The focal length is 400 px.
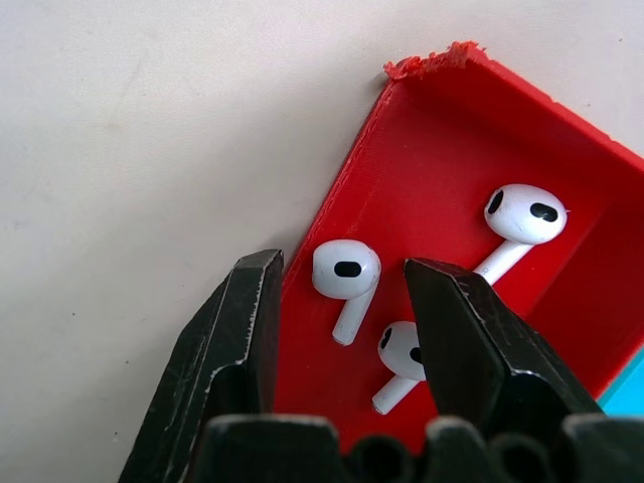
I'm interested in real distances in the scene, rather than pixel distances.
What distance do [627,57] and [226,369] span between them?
128 mm

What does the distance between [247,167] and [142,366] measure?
6.5cm

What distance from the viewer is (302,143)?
0.336 feet

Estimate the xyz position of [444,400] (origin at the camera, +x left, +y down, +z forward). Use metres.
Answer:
(-0.026, 0.033, 0.080)

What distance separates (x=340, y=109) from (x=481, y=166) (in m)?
0.040

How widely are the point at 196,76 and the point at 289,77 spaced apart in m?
0.023

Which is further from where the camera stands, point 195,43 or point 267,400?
point 195,43

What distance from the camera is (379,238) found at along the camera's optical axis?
109 millimetres

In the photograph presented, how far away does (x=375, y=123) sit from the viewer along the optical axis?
10.0 cm

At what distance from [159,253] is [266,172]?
3.6cm

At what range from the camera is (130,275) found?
10.7cm

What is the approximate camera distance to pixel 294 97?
0.327ft

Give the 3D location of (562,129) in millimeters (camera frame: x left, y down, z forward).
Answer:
(-48, -22, 78)

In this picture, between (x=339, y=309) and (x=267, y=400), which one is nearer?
(x=267, y=400)

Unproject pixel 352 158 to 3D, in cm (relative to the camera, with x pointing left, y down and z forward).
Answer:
(-0.9, -2.1, 10.3)

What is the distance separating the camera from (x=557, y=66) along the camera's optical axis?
10.5 cm

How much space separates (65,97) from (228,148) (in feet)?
0.132

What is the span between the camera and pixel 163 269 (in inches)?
4.23

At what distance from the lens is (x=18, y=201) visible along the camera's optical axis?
0.100 meters

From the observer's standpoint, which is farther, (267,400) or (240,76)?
(240,76)

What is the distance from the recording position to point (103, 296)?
108 mm
